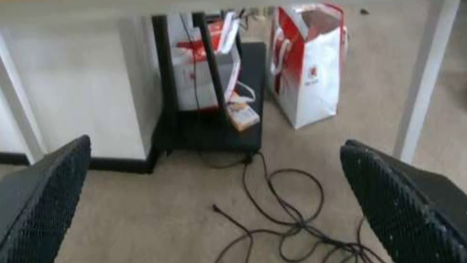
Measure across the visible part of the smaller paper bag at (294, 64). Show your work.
Actual size: about 28.7 cm
Opposite edges: (267, 63), (341, 68)
Size in the image = sqrt((341 - 267)^2 + (68 - 63)^2) = 74 px
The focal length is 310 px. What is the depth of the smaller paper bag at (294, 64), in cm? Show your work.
Distance = focal length * actual size / size in the image = 310 * 28.7 / 74 = 120.2 cm
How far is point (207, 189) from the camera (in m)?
1.077
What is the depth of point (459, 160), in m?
1.019
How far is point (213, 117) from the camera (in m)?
1.224
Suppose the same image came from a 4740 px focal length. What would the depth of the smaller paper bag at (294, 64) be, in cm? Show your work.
Distance = focal length * actual size / size in the image = 4740 * 28.7 / 74 = 1838.4 cm
